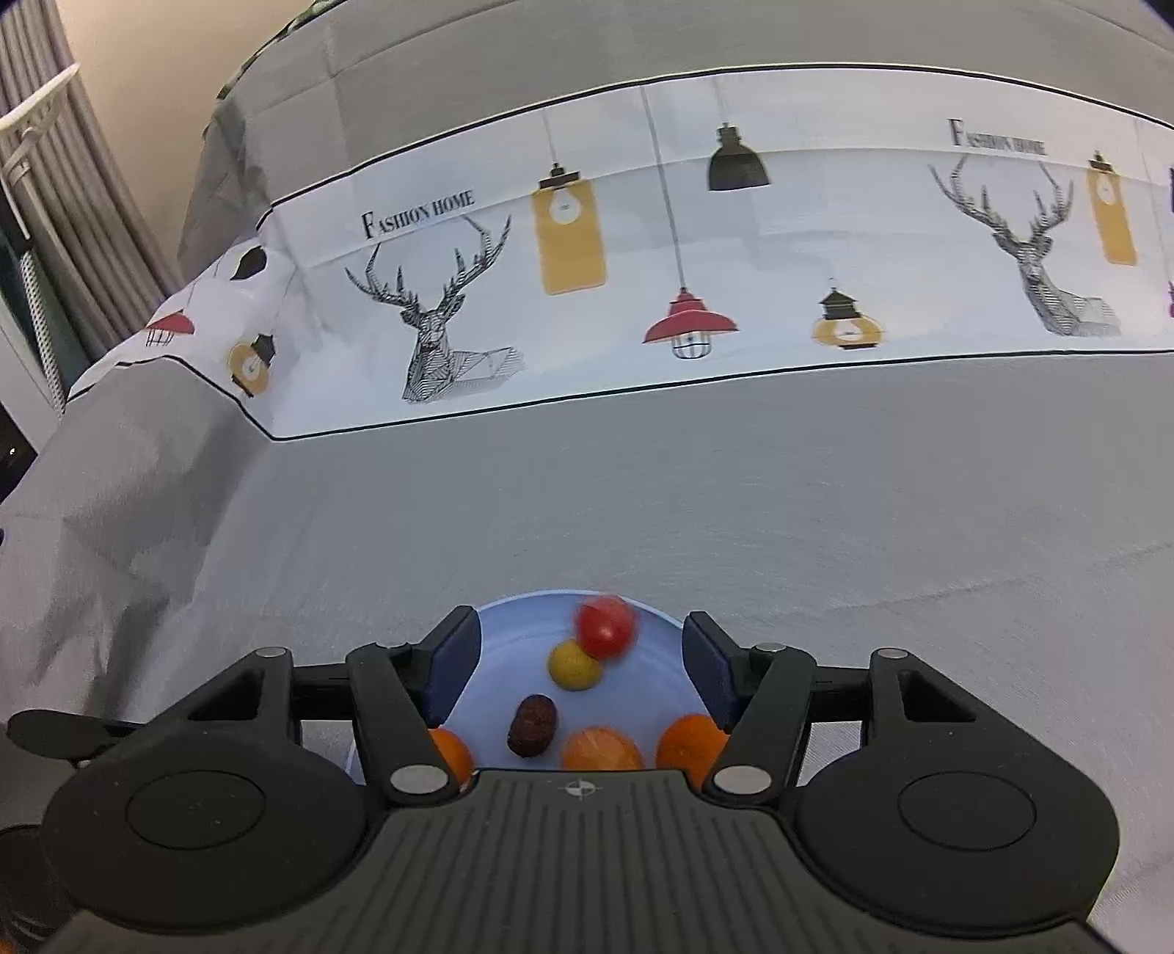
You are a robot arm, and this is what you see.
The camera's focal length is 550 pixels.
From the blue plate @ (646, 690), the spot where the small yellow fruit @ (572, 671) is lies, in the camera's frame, 0.036 m to the left, 0.010 m up and 0.003 m forward.
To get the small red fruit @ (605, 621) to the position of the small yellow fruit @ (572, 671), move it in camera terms 0.016 m to the left, 0.026 m down and 0.000 m back.
